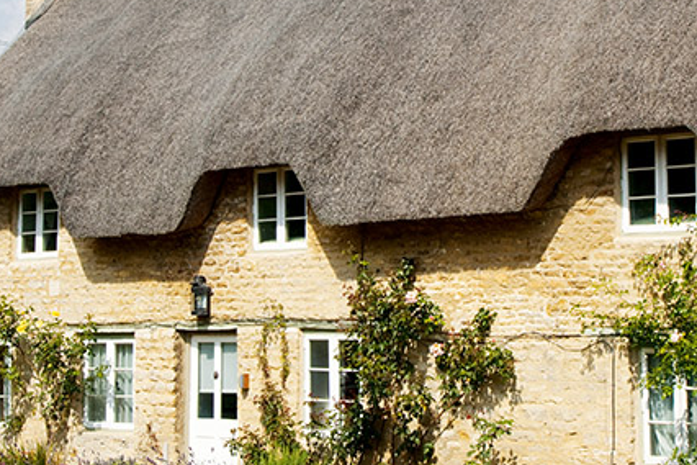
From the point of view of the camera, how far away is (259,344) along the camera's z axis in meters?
15.2

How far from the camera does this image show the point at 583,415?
12467 millimetres

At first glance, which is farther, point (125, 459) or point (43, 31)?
point (43, 31)

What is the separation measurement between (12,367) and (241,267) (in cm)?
411

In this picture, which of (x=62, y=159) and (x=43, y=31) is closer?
(x=62, y=159)

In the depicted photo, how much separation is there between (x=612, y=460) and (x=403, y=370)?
7.93 ft

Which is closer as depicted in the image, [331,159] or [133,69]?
[331,159]

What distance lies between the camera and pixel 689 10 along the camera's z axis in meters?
12.1

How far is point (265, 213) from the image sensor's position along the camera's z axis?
15.3 m

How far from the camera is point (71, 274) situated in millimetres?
17246

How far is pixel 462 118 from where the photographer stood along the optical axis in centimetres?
1312

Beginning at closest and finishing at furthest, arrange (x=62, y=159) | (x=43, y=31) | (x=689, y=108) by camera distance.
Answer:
(x=689, y=108)
(x=62, y=159)
(x=43, y=31)

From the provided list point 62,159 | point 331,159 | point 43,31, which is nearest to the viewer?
point 331,159

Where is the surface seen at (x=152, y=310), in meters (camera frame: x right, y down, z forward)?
(-2.24, 0.88, 16.26)

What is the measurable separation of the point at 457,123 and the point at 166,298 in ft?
15.3

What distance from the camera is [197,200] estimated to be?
15.4 metres

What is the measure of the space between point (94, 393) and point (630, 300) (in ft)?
24.4

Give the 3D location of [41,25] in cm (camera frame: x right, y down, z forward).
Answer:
(-460, -312, 2103)

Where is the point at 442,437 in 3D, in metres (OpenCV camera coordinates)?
(0.92, 1.98, 13.52)

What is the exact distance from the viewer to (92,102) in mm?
17335

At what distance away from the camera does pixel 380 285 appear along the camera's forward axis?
45.7 ft

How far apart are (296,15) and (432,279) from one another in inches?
172

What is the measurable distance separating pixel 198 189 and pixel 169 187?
355mm
